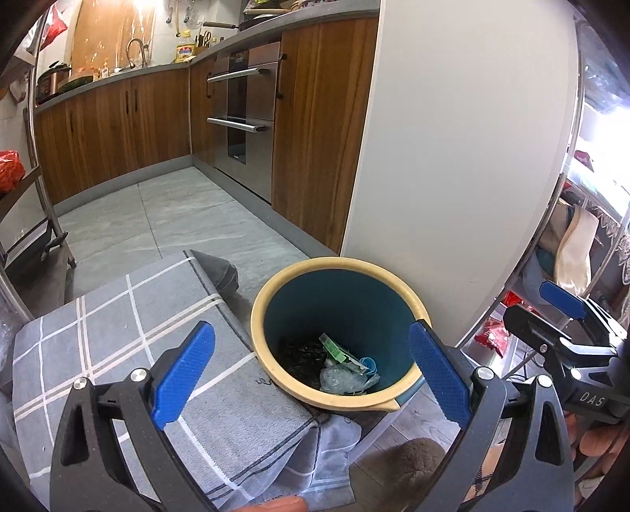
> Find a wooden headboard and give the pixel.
I can't spot any wooden headboard.
> Locate a grey checked cloth and estimate the distance from the camera (m).
[117, 334], 0.278 metres
> Which one is closer up, the point at [376, 199] or the oven? Answer in a sentence.
The point at [376, 199] and the oven differ in depth, and the closer of them is the point at [376, 199].
> Point to a green packet.
[334, 349]
